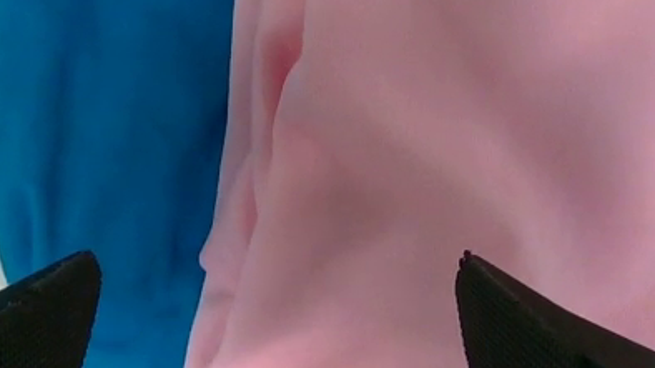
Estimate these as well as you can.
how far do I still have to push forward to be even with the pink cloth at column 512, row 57 2.1in
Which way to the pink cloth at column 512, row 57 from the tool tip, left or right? right
